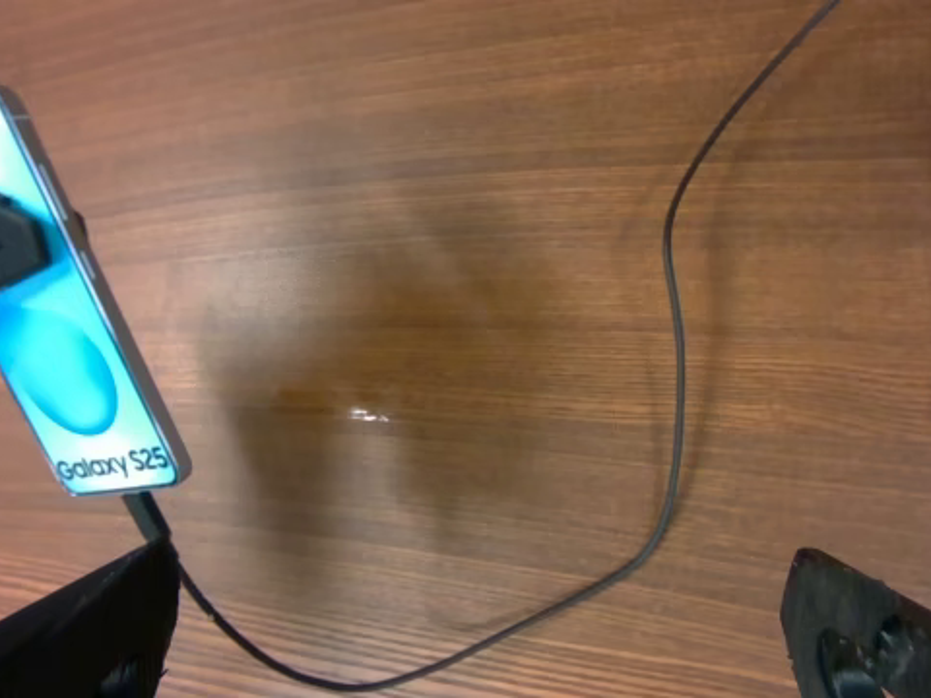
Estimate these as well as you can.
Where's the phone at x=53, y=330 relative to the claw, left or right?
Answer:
Left.
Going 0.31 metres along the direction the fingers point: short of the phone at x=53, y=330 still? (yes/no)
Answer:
No.
